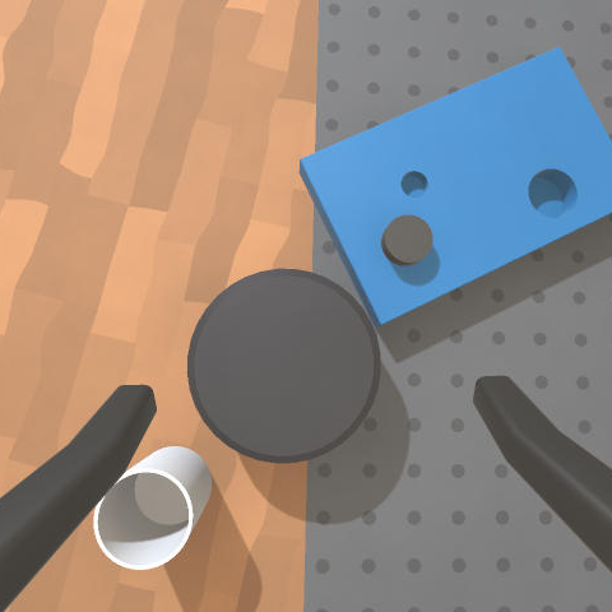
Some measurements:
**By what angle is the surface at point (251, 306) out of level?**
0 degrees

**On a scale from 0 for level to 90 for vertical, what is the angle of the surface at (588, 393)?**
0 degrees

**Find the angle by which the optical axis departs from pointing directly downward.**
6 degrees

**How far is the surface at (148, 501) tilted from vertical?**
90 degrees

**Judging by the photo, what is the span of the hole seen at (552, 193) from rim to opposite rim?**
2.6 cm

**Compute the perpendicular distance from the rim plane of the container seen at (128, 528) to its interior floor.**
3.7 cm

